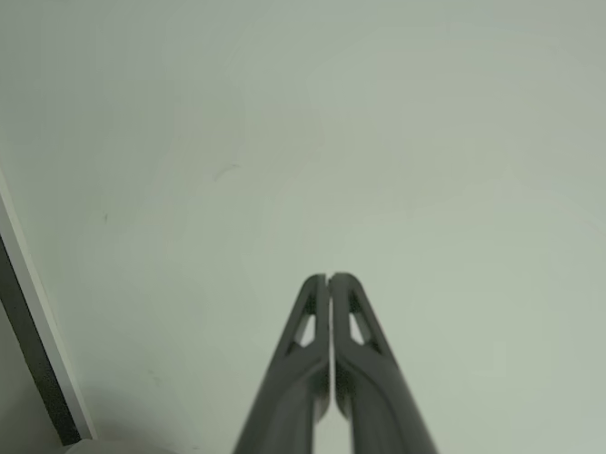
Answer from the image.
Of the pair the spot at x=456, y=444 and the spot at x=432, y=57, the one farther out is the spot at x=456, y=444.
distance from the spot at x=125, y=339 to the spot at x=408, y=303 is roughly 450 mm
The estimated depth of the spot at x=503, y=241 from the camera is 596 mm.
